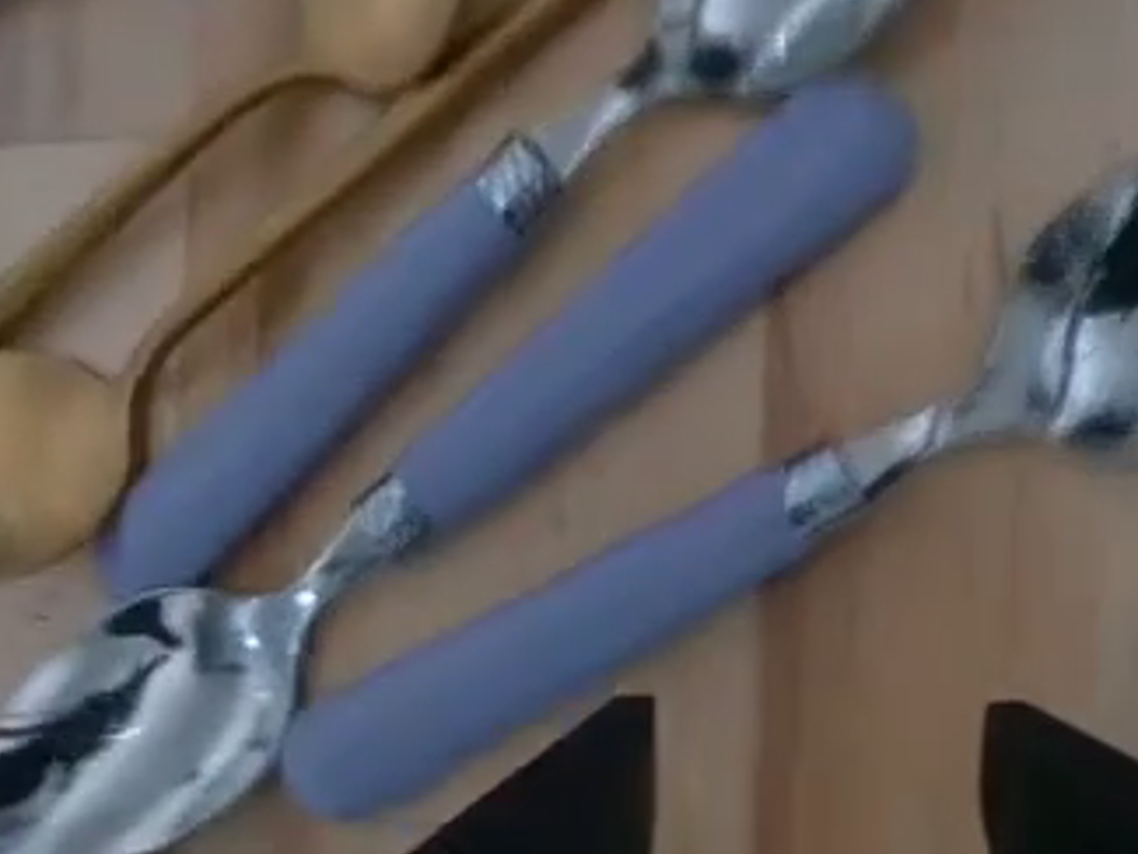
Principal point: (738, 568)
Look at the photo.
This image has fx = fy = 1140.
Camera-frame coordinates of the lilac handle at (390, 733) (x right, y down, z forward), in millimeters? -51, 25, 167
